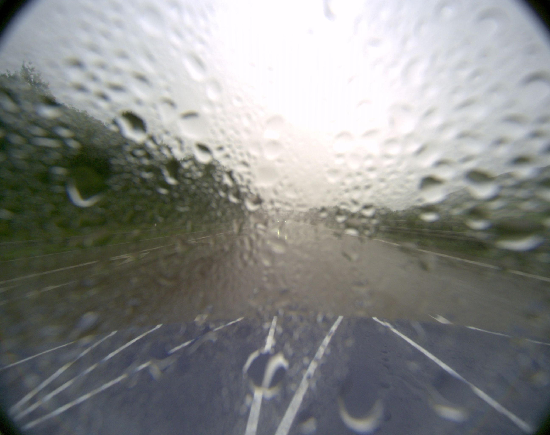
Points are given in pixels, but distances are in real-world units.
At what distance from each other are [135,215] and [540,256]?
2966 centimetres

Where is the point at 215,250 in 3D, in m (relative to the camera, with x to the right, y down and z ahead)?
(-3.27, 1.66, 10.39)

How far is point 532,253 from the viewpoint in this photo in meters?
6.00

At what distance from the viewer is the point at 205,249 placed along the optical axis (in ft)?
36.2

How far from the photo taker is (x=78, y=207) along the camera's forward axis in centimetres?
1724

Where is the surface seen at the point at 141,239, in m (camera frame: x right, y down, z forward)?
(-11.81, 1.71, 16.92)

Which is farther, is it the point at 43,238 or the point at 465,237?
the point at 43,238

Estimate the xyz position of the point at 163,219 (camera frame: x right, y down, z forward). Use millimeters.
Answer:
(-15899, -80, 27352)

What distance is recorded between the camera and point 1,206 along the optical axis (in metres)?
13.1

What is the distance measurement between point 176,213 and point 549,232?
36.9 meters

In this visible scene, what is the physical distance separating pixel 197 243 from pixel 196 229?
15.2 m

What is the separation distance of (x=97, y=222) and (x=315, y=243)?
65.3 feet

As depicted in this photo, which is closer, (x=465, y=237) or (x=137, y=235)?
(x=465, y=237)

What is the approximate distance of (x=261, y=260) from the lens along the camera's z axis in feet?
24.3

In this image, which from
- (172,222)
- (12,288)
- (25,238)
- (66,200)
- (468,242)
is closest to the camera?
(12,288)

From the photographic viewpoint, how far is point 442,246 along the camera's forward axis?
8.39 meters

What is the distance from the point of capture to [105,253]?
401 inches

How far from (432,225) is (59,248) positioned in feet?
67.9

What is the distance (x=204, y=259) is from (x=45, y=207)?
1575cm

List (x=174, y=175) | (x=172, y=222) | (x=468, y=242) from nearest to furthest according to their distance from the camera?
(x=468, y=242) < (x=172, y=222) < (x=174, y=175)

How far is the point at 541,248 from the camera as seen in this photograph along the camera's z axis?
5422 millimetres

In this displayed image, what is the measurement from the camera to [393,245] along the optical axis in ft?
33.3
